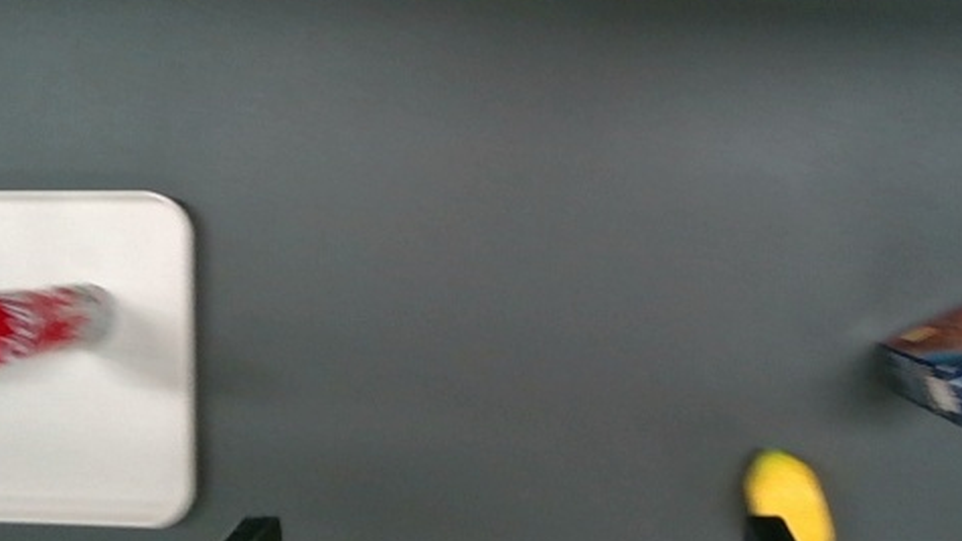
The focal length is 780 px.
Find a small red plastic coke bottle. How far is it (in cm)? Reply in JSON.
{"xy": [3, 327], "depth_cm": 49.0}
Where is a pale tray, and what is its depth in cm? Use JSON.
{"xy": [73, 434], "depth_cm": 61.8}
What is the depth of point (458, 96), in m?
0.60
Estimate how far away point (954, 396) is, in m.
0.50
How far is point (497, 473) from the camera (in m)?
0.60
